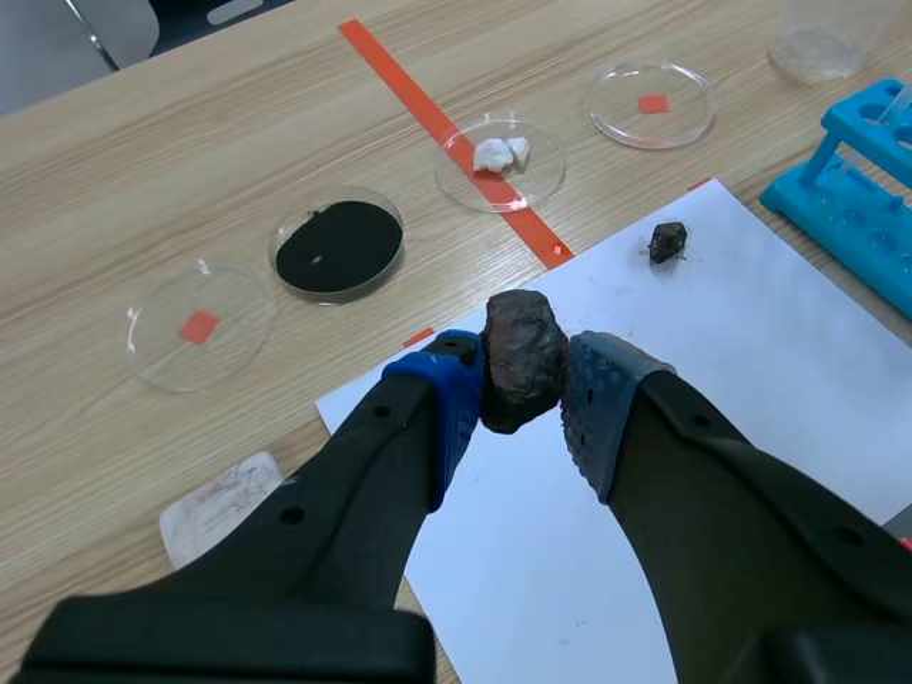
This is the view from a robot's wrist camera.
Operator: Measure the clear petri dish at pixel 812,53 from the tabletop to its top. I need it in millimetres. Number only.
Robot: 31
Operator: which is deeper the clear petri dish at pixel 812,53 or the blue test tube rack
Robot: clear petri dish
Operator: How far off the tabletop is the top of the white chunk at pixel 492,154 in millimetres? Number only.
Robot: 15
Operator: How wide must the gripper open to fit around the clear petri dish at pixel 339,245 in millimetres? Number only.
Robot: 92
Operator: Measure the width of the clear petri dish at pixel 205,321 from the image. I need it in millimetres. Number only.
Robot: 91
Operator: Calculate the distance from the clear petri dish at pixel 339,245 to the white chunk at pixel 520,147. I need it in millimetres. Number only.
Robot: 142
